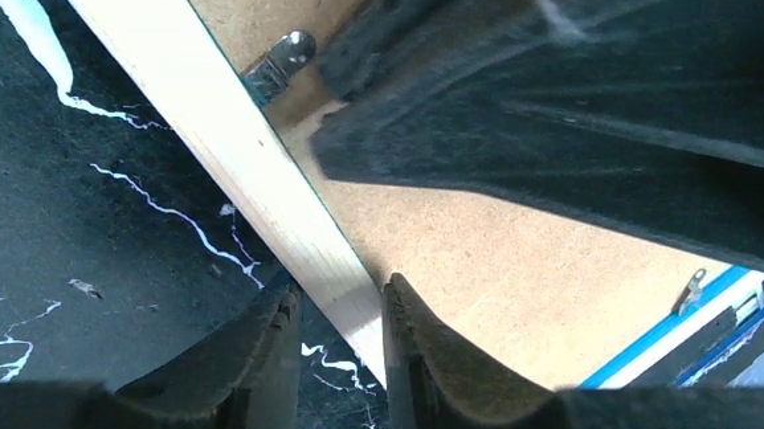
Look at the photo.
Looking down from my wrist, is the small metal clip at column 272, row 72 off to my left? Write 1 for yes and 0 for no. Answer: 1
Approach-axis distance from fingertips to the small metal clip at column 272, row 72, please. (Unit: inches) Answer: 0.4
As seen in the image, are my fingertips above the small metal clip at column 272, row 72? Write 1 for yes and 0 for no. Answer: 0
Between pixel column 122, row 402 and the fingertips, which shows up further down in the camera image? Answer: pixel column 122, row 402
